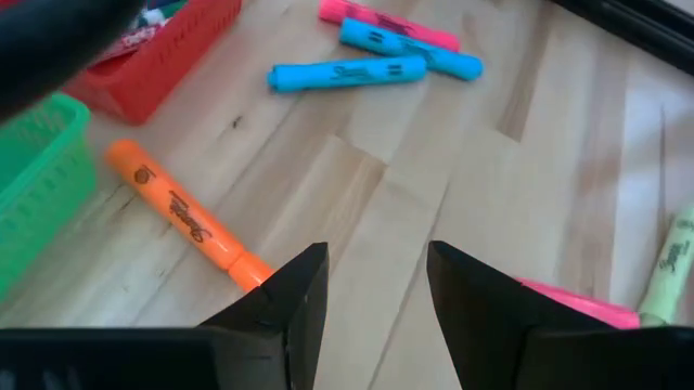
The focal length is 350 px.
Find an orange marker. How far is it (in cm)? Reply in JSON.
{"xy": [128, 158], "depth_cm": 18.8}
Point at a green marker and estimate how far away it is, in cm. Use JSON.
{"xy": [668, 277], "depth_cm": 23.9}
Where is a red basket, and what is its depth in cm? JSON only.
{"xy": [124, 87], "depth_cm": 17.2}
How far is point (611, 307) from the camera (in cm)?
21.6
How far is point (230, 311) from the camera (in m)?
0.064
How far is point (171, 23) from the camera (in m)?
0.185
